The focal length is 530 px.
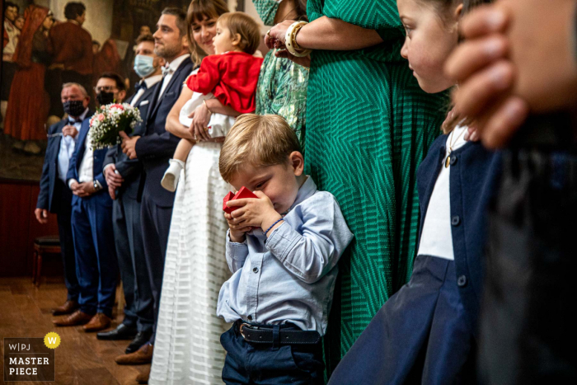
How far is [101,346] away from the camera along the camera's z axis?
4.10 meters

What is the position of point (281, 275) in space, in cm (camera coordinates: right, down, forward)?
(-2, 26, 168)

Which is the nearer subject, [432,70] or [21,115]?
[432,70]

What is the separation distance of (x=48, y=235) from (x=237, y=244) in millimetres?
7505

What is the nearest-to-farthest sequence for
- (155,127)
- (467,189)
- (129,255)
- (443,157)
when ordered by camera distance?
(467,189) → (443,157) → (155,127) → (129,255)

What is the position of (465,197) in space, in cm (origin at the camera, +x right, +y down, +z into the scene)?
(32, 1, 98)

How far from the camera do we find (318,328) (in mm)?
1659

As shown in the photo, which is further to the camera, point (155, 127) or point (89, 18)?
point (89, 18)

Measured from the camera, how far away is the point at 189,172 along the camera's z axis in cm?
263

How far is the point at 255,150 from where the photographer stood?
5.62 feet

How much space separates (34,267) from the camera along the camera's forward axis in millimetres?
7578

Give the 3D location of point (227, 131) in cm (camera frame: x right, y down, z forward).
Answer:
(-29, -29, 255)

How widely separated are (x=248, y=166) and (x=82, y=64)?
8638mm

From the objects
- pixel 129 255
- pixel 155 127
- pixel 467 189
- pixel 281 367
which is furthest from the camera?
pixel 129 255

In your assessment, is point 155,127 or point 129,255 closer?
point 155,127

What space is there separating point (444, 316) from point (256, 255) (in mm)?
846

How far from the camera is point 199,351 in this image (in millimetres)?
2328

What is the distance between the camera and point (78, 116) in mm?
6055

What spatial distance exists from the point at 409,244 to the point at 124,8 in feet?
30.2

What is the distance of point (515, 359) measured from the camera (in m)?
0.44

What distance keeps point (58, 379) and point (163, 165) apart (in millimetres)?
1408

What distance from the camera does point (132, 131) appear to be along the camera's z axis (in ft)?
13.6

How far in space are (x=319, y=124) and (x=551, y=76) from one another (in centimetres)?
134
